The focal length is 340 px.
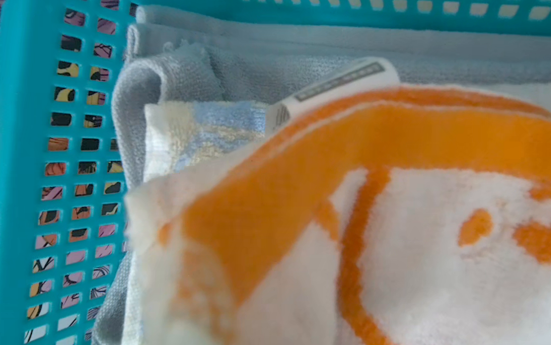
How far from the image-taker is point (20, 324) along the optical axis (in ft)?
0.54

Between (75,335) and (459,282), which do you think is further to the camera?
(75,335)

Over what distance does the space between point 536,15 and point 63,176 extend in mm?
211

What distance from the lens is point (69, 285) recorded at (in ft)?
0.58

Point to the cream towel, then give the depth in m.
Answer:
(196, 134), 0.127 m

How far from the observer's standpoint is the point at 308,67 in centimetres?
16.6

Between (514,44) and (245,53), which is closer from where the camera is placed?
(514,44)

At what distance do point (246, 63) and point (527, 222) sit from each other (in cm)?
13.9

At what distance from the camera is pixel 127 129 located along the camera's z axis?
5.58 inches

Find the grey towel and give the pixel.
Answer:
(176, 70)

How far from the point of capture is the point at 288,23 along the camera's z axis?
184mm

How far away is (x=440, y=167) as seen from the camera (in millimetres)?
95

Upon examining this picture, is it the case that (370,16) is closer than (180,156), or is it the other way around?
(180,156)

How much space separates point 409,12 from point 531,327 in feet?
0.39

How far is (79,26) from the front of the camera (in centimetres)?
14.9

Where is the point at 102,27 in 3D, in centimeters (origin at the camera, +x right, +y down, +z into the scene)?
(-8.2, -6.5, 15.6)

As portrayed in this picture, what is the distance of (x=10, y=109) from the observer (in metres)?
0.14

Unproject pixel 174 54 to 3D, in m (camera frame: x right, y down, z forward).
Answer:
(-0.042, -0.047, 0.138)

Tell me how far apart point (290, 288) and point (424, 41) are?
127mm
